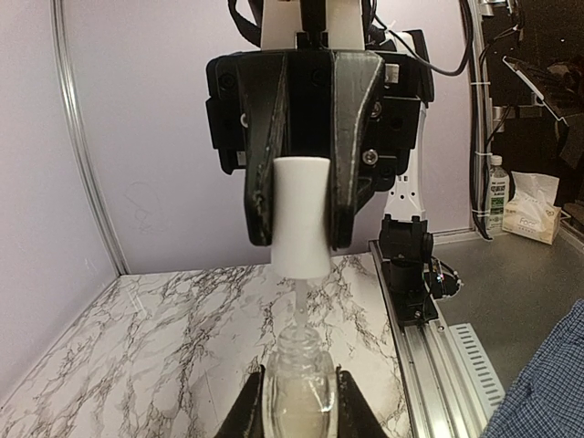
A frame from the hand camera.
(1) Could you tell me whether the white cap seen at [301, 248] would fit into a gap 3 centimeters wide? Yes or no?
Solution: Yes.
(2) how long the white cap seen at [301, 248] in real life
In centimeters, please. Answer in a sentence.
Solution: The true length of the white cap seen at [301, 248], not its pixel size, is 3.0 centimeters.
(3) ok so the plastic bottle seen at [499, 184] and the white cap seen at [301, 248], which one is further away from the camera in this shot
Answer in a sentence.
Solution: Between the plastic bottle seen at [499, 184] and the white cap seen at [301, 248], the more distant from the lens is the plastic bottle.
